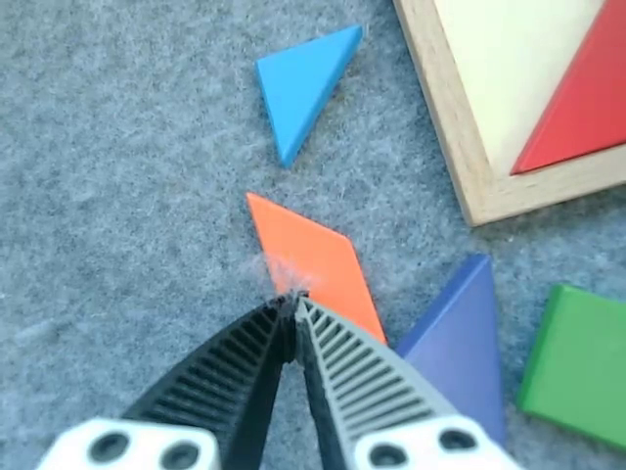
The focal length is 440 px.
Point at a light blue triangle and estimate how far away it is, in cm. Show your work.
Position in the image: (298, 77)
Opposite edges: (258, 59), (328, 99)
Size in the image = sqrt((328 - 258)^2 + (99 - 59)^2) = 81 px
Physical size: about 2.5 cm
Distance from the camera = focal length * physical size / size in the image = 440 * 2.5 / 81 = 13.6 cm
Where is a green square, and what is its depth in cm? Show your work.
Position in the image: (574, 377)
Opposite edges: (569, 427), (609, 300)
Size in the image = sqrt((609 - 569)^2 + (427 - 300)^2) = 133 px
Physical size: about 3.4 cm
Distance from the camera = focal length * physical size / size in the image = 440 * 3.4 / 133 = 11.2 cm
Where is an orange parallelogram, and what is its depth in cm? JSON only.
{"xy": [298, 245], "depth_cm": 12.9}
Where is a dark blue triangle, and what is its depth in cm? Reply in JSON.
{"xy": [451, 345], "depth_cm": 11.6}
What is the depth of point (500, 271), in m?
0.13
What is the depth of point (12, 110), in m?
0.16
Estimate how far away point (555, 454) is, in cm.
12.1
